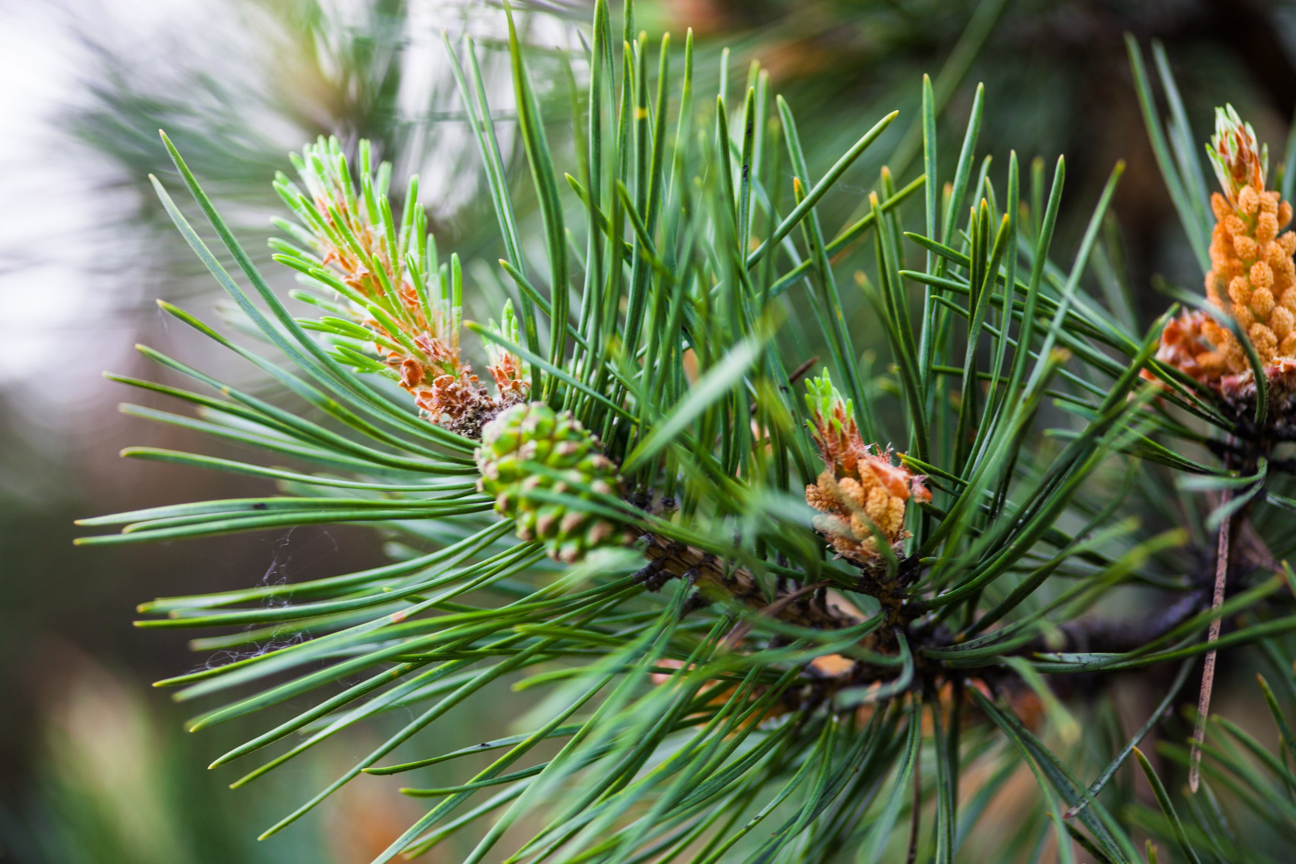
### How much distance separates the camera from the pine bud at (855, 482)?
Approx. 141 millimeters.

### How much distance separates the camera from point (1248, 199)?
Approx. 145 millimeters.

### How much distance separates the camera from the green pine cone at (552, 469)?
Approx. 130 millimeters.

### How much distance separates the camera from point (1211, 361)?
Approx. 157 millimeters.

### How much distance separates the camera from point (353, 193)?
Approx. 147 millimeters.

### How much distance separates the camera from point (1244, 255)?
Approx. 150 millimeters.

